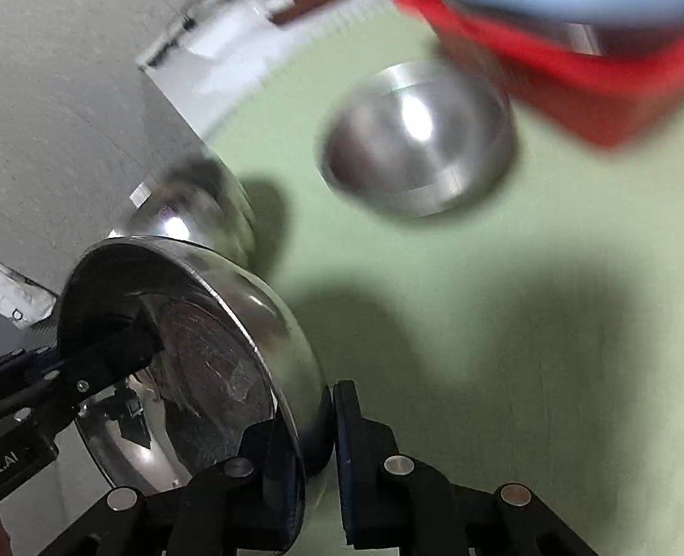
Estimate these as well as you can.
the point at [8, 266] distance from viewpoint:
54 inches
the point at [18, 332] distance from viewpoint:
62 inches
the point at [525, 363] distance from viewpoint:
6 inches
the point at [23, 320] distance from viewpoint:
57 inches
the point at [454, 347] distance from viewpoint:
7 inches
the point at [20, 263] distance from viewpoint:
56 inches
